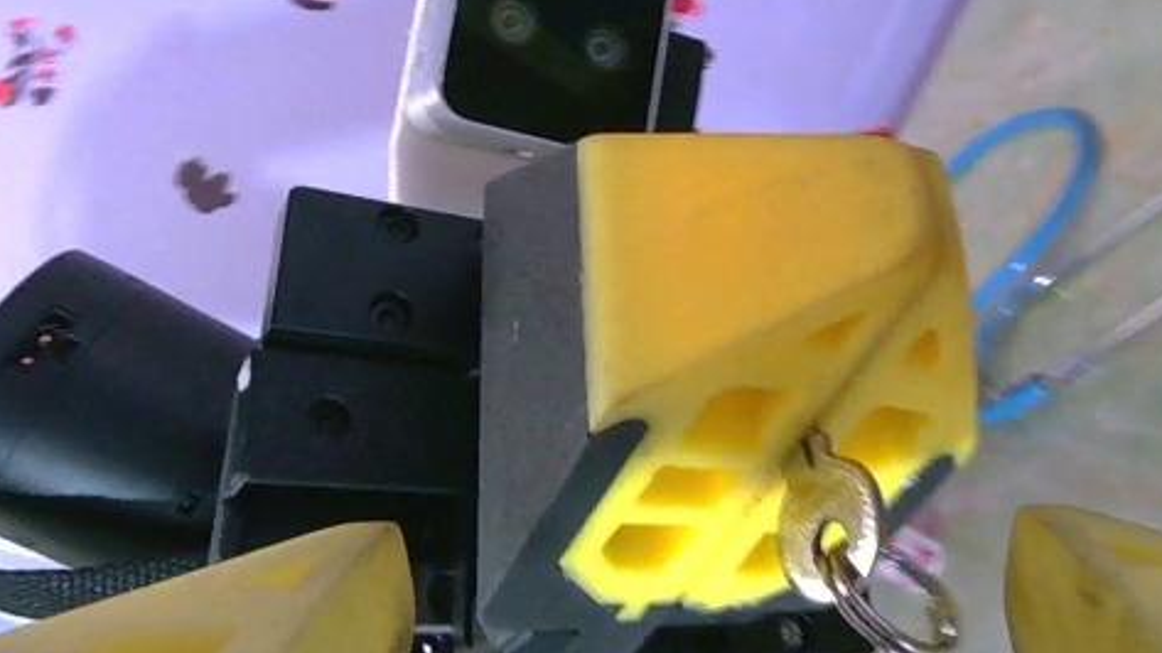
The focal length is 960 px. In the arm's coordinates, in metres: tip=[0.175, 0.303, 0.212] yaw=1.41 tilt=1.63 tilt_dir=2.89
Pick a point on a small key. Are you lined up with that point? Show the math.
Small key: at (834, 492)
Going straight down, the gripper lands at: (708, 560)
Error right in the image ≈ 0.007 m
Error up in the image ≈ 0.010 m
Image right, in the arm's axes = (cos(yaw), sin(yaw)) = (cos(1.41), sin(1.41)) = (0.160, 0.987)
Image up, in the arm's axes = (-sin(yaw), cos(yaw)) = (-0.987, 0.160)
Move = error right · image right + error up · image up = 0.007 · (0.160, 0.987) + 0.010 · (-0.987, 0.160) = (-0.009, 0.009) m
New position = tip + move = (0.175, 0.303) + (-0.009, 0.009) = (0.166, 0.312) m
Length of the move = √((-0.009)² + 0.009²) = 0.013 m
Lined up (within 0.02 m)? 0.013 < 0.02, so yes
